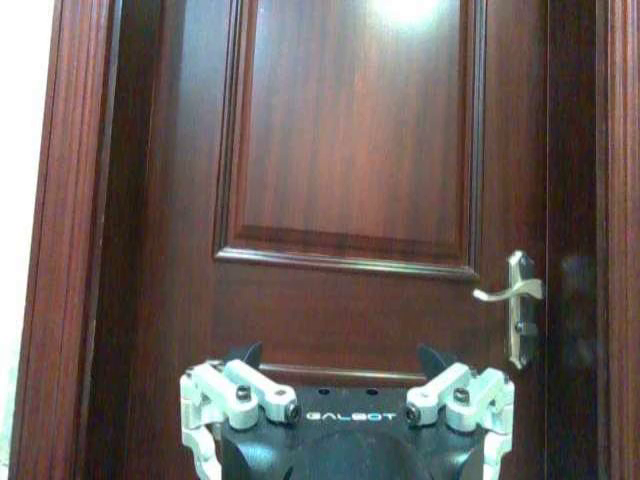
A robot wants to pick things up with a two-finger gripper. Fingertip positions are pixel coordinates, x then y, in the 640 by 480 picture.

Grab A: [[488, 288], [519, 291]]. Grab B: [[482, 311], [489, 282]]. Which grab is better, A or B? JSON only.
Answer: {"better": "B", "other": "too_narrow"}

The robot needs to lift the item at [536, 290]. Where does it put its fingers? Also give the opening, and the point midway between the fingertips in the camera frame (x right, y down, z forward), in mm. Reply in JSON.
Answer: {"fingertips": [[498, 277], [499, 305]], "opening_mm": 34, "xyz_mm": [285, 59, 531]}

